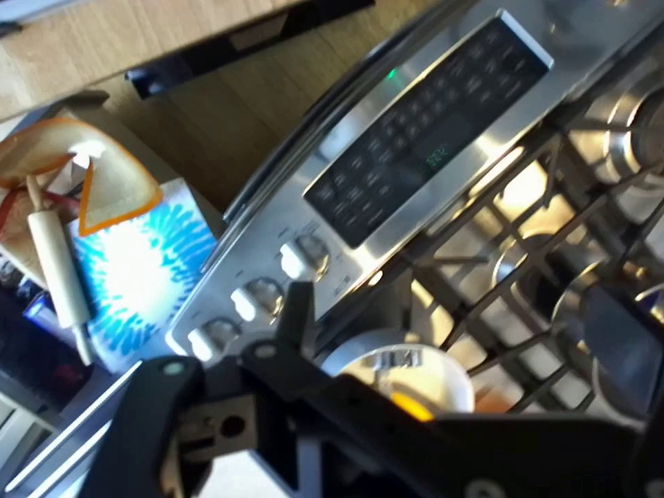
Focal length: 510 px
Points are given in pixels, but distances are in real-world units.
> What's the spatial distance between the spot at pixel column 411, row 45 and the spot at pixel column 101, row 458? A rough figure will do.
about 57 cm
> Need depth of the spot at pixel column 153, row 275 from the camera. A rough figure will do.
about 118 cm
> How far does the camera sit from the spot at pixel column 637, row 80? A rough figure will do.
about 56 cm
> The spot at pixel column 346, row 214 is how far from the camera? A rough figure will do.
about 57 cm
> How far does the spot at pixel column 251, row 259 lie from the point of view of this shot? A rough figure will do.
about 58 cm
